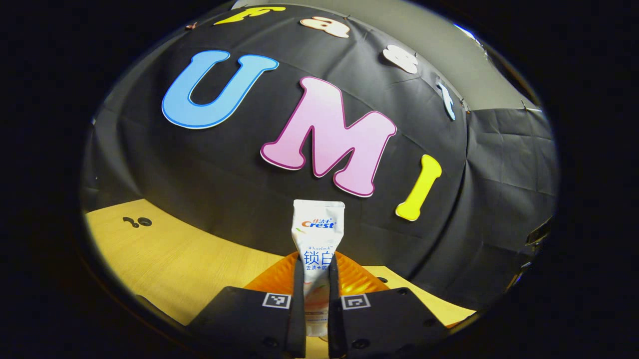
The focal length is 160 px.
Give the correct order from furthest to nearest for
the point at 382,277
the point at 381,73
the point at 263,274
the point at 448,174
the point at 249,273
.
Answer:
the point at 448,174
the point at 382,277
the point at 381,73
the point at 249,273
the point at 263,274

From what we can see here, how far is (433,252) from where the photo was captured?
0.641 meters

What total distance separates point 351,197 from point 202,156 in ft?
1.497

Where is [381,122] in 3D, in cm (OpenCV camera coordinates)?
(20.2, -23.0, 45.4)

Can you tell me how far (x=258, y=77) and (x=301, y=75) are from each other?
0.405 feet

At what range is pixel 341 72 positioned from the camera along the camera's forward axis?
38.6cm

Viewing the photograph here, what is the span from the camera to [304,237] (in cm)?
12.8

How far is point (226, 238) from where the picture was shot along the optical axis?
0.441 metres

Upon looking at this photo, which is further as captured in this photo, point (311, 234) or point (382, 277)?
point (382, 277)

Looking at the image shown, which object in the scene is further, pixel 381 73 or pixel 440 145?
pixel 440 145

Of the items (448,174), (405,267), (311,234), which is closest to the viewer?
(311,234)

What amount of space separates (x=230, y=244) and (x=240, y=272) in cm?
15.0

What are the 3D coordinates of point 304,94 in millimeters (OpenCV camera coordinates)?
(-39, -283, 374)

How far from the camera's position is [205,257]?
299mm

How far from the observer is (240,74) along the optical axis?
0.988 ft

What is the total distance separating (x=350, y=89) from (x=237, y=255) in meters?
0.662

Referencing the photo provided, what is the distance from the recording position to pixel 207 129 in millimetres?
325

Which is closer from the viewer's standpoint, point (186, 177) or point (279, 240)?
point (186, 177)

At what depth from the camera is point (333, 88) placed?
1.285 ft

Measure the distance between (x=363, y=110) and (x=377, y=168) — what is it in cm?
21.1

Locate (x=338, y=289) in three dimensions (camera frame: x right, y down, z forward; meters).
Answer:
(0.013, 0.074, 0.079)

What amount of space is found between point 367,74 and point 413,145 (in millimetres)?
337

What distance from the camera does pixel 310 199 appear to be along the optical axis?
0.457 m
